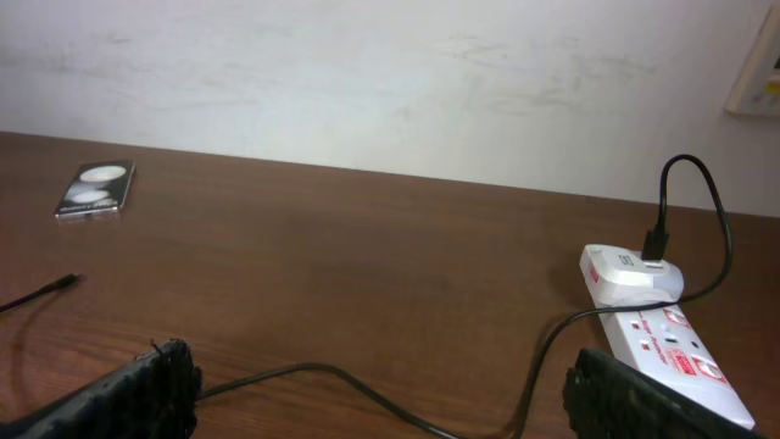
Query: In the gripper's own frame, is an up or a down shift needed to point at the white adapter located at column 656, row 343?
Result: down
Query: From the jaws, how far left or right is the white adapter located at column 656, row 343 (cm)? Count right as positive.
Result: 20.6
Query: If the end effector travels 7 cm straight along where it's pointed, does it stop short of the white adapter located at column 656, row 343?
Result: Yes.
